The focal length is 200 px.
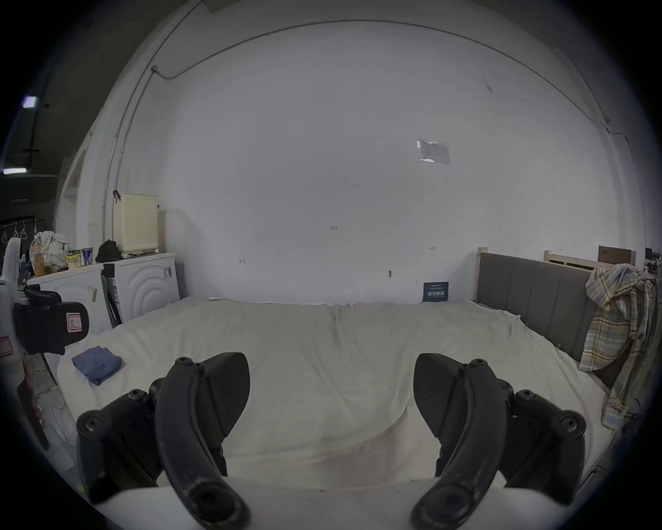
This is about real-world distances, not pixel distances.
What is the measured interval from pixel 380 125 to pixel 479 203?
828mm

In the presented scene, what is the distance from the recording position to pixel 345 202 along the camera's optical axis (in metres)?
1.14

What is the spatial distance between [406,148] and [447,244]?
2.151 ft

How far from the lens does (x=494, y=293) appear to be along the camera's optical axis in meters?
0.80

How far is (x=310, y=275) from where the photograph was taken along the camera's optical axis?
1221 mm

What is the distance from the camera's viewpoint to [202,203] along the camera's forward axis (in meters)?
1.27

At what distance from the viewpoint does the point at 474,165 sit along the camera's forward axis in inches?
38.90

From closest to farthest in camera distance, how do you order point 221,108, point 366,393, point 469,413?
point 469,413 → point 366,393 → point 221,108

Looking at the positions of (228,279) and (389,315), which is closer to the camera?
(389,315)

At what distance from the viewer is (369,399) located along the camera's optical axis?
40.0cm

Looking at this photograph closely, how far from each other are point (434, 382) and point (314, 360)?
22.13 inches

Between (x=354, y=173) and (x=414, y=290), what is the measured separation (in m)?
0.81

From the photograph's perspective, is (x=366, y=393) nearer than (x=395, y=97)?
Yes

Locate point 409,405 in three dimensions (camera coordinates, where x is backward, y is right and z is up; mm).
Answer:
(-346, 178, -316)

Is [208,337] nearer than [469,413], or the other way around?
[469,413]

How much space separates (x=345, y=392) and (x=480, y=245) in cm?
122.5

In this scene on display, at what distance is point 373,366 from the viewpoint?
52.8 centimetres

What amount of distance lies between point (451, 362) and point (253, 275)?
4.373ft

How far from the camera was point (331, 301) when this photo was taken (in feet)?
4.00

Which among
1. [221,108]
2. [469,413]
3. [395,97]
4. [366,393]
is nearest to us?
[469,413]

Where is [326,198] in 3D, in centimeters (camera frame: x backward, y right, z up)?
(-115.4, -2.6, 40.5)

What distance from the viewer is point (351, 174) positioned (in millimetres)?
1115

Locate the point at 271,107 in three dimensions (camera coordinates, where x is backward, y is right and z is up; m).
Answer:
(-1.111, -0.443, 1.172)
